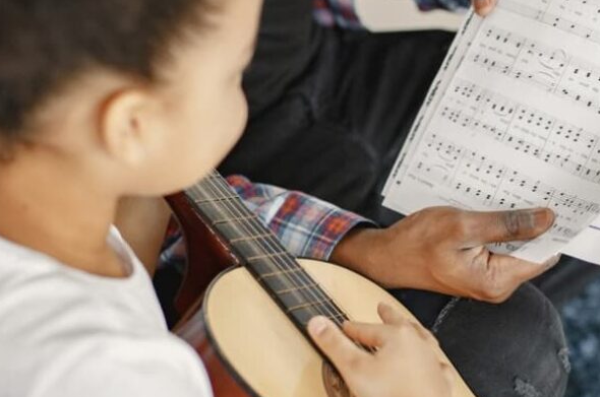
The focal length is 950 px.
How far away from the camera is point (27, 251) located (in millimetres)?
562

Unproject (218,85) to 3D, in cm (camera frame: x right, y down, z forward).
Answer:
(-5, -7, 55)

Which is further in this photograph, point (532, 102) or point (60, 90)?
point (532, 102)

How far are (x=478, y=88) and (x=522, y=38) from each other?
2.5 inches

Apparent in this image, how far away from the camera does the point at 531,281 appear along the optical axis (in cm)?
108

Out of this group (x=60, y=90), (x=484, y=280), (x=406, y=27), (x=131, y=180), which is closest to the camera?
(x=60, y=90)

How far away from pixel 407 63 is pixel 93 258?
2.03 feet

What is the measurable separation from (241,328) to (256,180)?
1.15 ft

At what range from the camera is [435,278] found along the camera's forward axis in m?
0.92

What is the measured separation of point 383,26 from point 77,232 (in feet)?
4.29

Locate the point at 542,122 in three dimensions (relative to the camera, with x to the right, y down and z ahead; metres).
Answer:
(0.23, -0.07, 0.91)

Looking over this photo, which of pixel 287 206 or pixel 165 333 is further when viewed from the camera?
pixel 287 206

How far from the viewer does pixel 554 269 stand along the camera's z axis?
1079 mm

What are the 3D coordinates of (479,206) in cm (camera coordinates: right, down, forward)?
(17, 1, 92)

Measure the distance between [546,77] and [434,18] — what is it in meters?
0.92

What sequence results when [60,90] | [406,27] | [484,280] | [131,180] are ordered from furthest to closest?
1. [406,27]
2. [484,280]
3. [131,180]
4. [60,90]

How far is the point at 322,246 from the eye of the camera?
949 millimetres

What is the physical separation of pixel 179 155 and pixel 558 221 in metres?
0.44

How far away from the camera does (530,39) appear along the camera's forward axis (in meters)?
0.92

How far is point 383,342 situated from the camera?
28.4 inches

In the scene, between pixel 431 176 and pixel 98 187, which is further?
pixel 431 176

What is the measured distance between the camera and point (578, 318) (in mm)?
1321

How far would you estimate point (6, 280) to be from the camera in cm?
55
